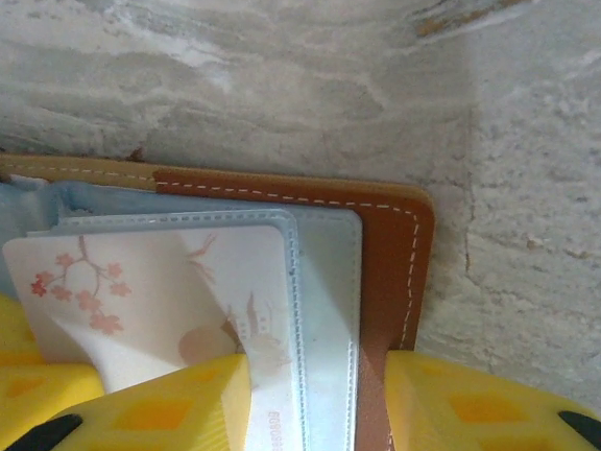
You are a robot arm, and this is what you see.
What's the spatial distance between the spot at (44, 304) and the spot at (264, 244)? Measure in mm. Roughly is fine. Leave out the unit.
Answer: 48
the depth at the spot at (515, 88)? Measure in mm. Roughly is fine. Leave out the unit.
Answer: 62
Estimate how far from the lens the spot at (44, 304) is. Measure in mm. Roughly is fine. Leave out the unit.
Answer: 86
